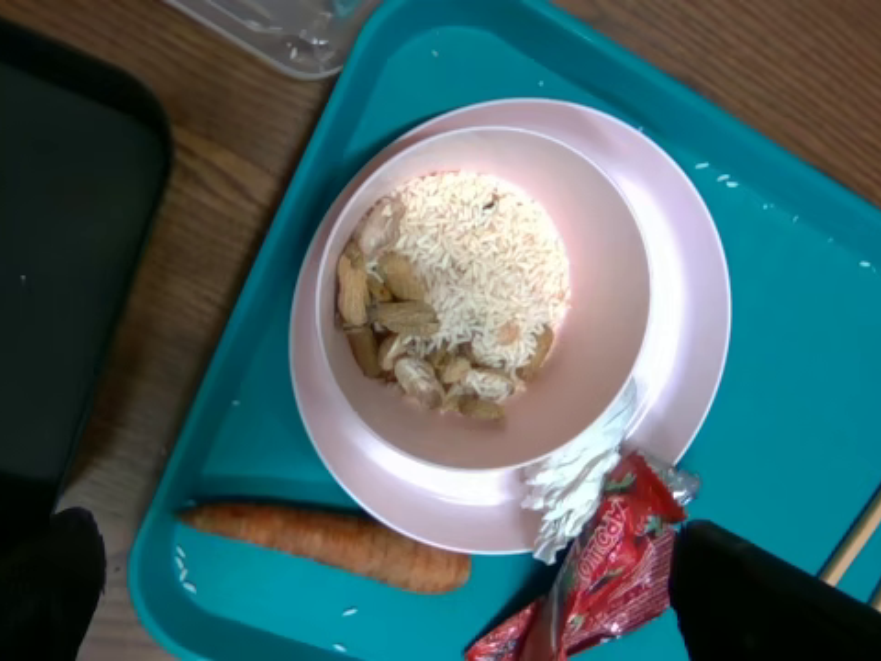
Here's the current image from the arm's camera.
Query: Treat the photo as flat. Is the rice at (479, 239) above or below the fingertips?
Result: above
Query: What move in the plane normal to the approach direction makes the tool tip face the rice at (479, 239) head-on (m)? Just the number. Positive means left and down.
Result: -0.036, -0.002
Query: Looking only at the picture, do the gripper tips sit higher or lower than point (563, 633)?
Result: higher
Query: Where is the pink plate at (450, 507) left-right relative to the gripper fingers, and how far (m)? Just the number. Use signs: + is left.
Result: -0.027
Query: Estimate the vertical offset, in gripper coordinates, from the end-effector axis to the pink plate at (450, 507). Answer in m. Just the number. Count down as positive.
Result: 0.112
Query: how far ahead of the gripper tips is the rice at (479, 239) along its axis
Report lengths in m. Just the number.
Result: 0.154
